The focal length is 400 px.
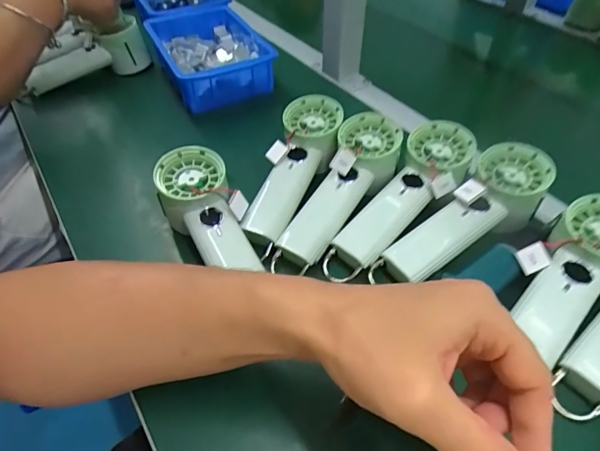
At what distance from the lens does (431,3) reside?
121.1cm

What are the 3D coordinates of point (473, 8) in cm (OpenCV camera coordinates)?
(49.7, -62.2, 113.5)

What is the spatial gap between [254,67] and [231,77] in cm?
3.1

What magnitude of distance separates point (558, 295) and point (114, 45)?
0.603 m

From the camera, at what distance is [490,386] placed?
0.216 metres

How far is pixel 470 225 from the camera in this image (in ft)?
1.145

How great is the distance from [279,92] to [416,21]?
3.259 feet

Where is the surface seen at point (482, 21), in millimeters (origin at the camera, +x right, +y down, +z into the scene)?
(532, -593, 1151)

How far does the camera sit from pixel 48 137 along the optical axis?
0.573m

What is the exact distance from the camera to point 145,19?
0.548 metres

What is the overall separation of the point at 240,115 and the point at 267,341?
0.441m

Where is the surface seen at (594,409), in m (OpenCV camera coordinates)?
(0.201, 0.125, 0.270)

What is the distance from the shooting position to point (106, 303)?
23.0 cm

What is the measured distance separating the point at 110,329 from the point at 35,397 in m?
0.089

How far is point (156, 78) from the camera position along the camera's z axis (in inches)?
23.69

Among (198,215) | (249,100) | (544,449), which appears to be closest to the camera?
(544,449)

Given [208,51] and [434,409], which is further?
[208,51]

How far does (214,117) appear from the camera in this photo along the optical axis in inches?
22.31

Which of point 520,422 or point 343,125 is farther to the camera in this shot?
point 343,125

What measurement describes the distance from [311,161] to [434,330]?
0.256 meters

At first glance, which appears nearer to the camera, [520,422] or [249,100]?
[520,422]

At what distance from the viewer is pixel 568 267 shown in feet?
1.017

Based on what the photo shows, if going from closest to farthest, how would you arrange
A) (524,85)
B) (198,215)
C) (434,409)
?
(434,409)
(198,215)
(524,85)
